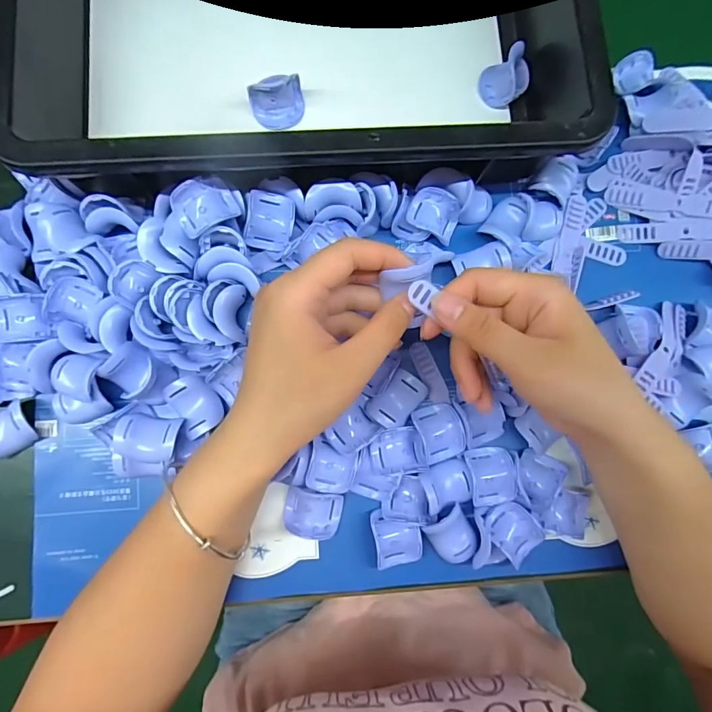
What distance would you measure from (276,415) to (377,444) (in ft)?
0.346

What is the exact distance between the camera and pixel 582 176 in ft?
1.091

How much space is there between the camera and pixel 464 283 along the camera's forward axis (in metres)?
0.238

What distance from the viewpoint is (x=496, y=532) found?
29.6 centimetres

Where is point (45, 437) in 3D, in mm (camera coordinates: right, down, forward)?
(-210, 55, 301)

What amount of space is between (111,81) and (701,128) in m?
0.420

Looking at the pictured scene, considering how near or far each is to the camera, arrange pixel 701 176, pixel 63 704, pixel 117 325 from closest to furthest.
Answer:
pixel 63 704
pixel 117 325
pixel 701 176

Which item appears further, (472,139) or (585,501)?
(585,501)

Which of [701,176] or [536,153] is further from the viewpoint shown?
[701,176]

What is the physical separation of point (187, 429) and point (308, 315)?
13.6 cm

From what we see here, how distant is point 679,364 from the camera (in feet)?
1.028

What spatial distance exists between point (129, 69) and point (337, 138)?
19.6 cm

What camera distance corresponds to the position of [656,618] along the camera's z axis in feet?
0.954

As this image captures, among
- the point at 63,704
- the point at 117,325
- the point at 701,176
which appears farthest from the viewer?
the point at 701,176

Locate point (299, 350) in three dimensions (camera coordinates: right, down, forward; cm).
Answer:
(-2.7, -0.3, 21.2)

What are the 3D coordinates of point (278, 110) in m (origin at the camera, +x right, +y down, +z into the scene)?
(-0.056, -0.175, 0.318)

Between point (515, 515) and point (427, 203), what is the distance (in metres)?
0.222

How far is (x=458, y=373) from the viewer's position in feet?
0.801

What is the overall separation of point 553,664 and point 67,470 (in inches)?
15.83

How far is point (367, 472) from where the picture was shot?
0.985 feet

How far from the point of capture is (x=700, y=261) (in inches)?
13.01

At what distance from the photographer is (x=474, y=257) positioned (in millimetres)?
313

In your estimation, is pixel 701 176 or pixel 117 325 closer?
pixel 117 325
